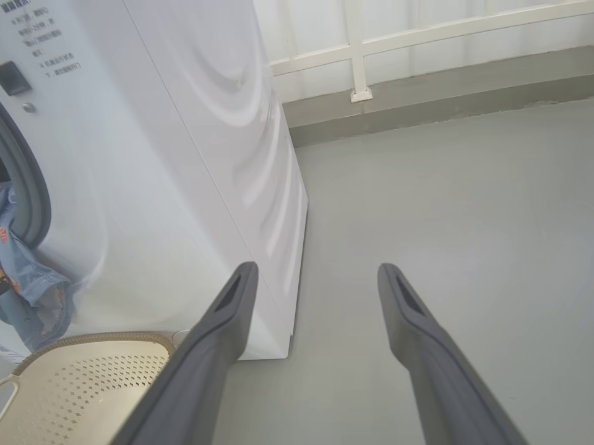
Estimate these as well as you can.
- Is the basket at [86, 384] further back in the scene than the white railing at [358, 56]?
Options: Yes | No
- No
